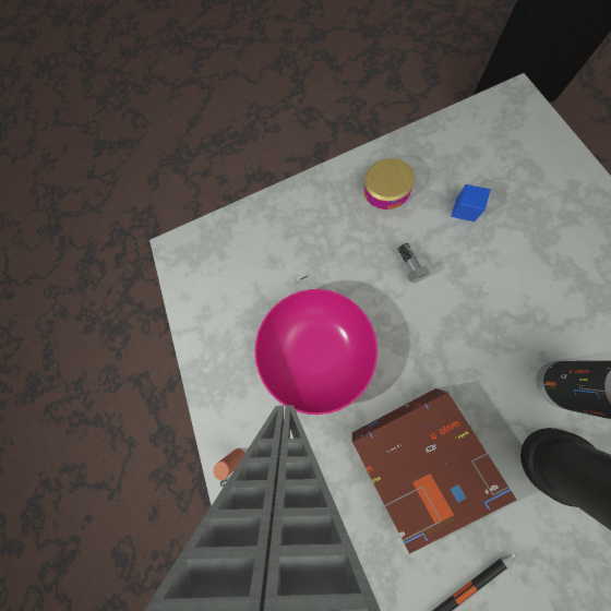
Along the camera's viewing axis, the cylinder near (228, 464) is 0.369 meters out.
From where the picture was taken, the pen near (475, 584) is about 0.335 meters away.
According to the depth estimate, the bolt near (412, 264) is 0.420 meters from the camera.
